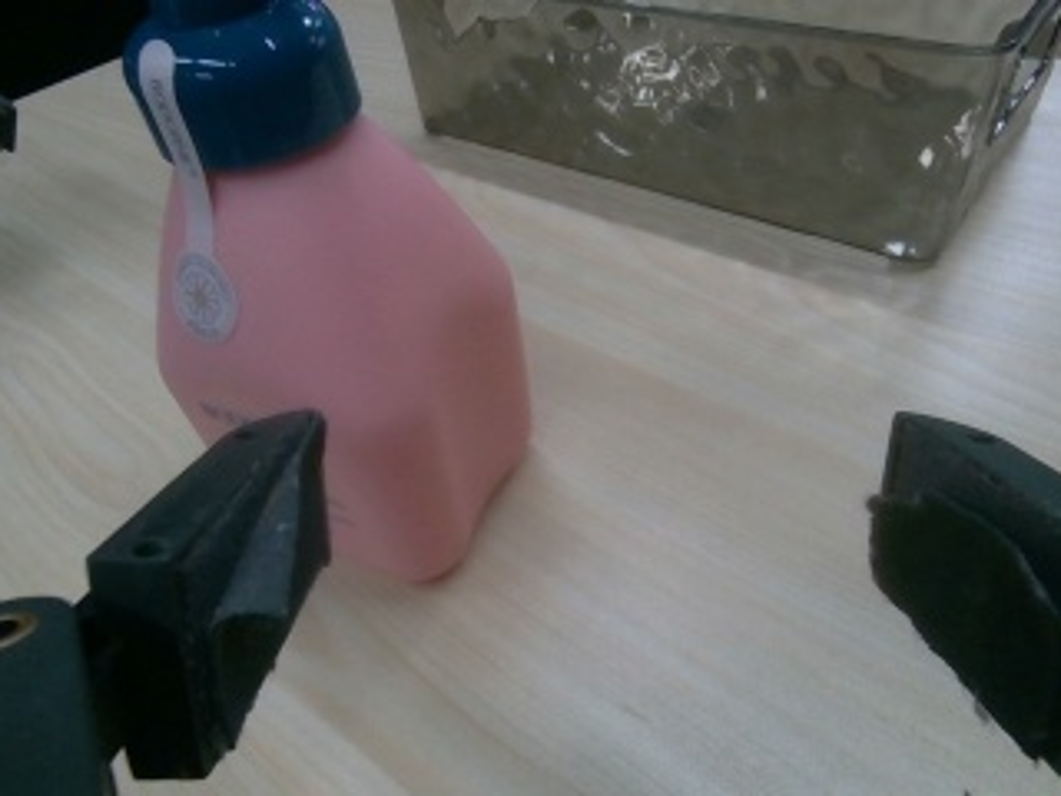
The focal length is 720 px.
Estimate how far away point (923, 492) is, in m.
0.089
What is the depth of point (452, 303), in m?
0.152
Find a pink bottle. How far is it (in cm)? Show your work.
Pixel: (363, 349)
Edge pixels: (161, 306), (504, 265)
Apparent size = √((504 − 161)² + (306 − 265)²) = 345 px
Real size ≈ 7.2 cm
Depth = focal length × real size ÷ apparent size = 720 × 7.2 ÷ 345 = 15.0 cm
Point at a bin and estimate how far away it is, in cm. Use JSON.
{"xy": [724, 101], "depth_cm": 25.8}
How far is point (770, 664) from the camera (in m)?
0.167
